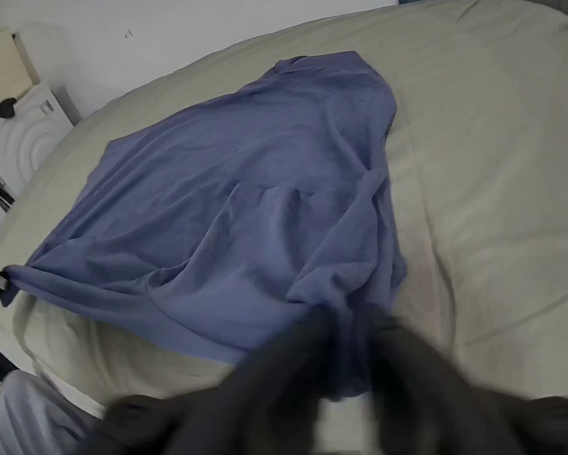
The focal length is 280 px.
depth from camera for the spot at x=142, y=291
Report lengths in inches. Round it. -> 10in
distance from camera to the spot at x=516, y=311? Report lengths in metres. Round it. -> 0.14m
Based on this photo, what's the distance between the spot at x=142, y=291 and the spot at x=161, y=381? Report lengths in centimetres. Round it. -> 9cm
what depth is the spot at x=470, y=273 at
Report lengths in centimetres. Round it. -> 18cm
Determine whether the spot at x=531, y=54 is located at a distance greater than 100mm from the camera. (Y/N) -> Y
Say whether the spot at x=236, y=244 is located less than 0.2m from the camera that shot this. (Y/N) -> N
